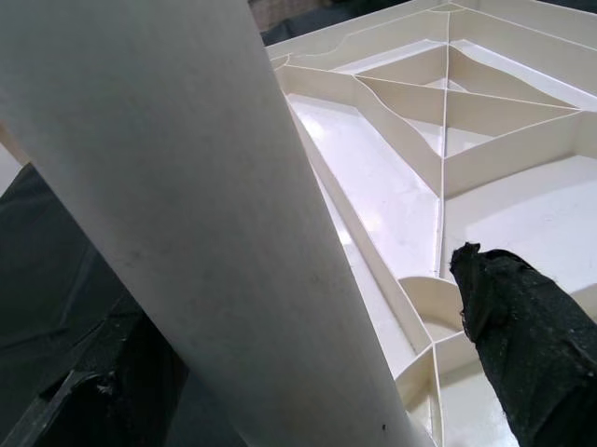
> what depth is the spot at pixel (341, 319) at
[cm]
6.8 centimetres.
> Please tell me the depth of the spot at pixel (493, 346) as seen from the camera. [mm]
79 millimetres.
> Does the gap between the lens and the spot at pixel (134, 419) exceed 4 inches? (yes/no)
No.
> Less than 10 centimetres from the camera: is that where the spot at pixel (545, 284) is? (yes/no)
Yes.
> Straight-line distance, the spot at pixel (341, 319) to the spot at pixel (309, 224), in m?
0.019 metres.
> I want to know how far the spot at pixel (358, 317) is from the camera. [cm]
7.3 centimetres.
